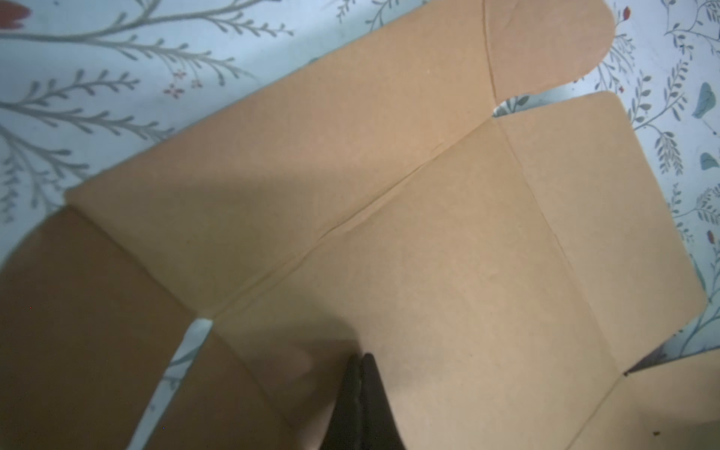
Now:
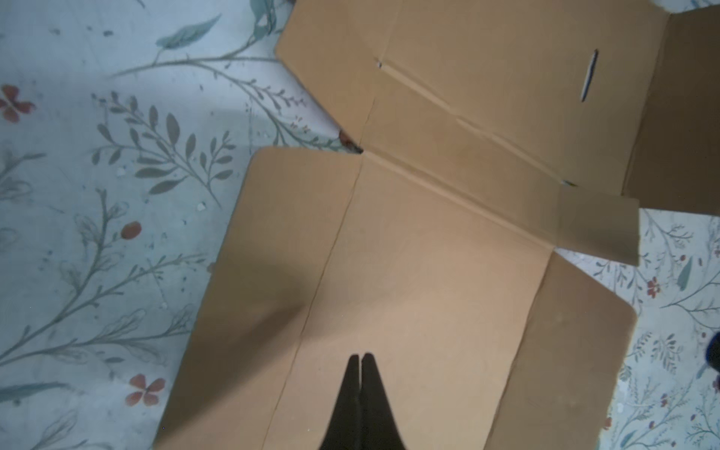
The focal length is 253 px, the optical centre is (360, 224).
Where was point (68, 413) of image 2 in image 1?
out of view
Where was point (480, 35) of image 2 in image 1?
[518, 236]
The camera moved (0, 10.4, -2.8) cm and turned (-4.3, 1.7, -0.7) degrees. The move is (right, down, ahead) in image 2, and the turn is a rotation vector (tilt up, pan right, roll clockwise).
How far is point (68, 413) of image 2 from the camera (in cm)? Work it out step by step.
In image 1: out of view, so can't triangulate
Depth ~ 10.2 cm
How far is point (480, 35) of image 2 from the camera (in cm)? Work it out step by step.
In image 1: (518, 236)
Lens distortion: small, but non-square pixels can throw off triangulation
Depth ~ 15.3 cm
